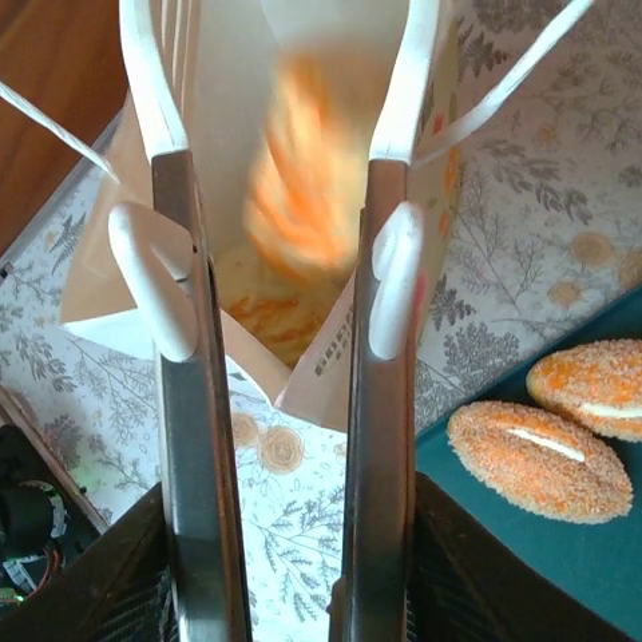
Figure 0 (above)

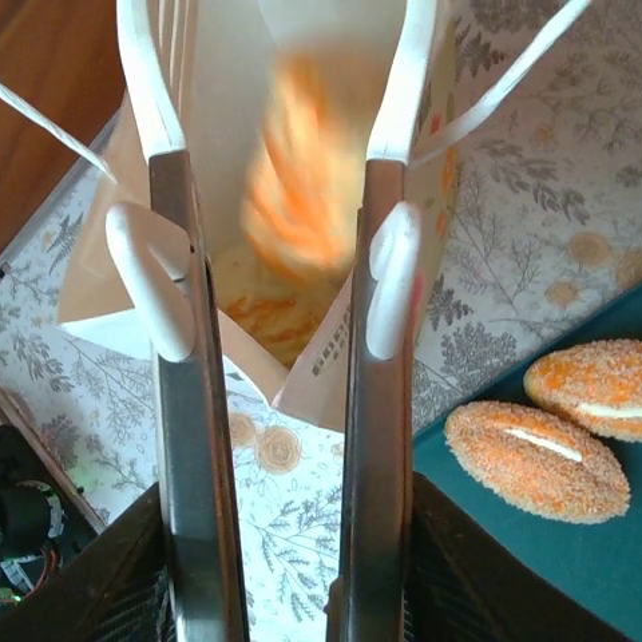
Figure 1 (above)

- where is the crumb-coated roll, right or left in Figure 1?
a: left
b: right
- b
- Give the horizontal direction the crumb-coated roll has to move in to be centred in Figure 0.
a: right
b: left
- b
